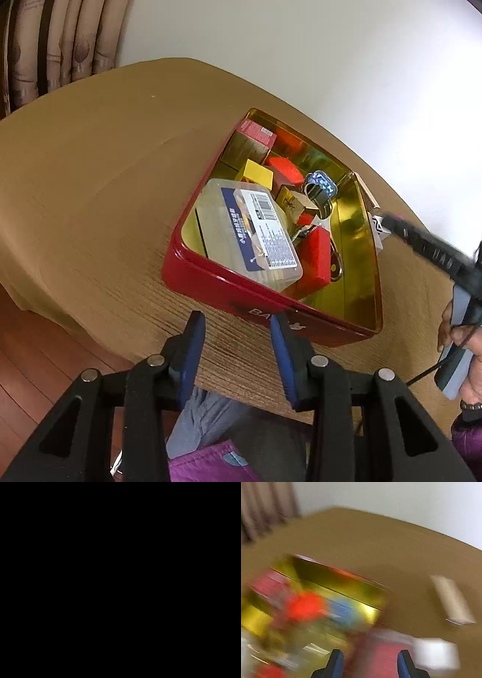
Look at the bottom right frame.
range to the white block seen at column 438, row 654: 17.6 cm
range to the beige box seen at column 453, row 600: 22.0 cm
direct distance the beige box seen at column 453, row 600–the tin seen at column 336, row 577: 16.0 cm
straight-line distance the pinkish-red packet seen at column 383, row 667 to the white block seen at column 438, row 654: 6.8 cm
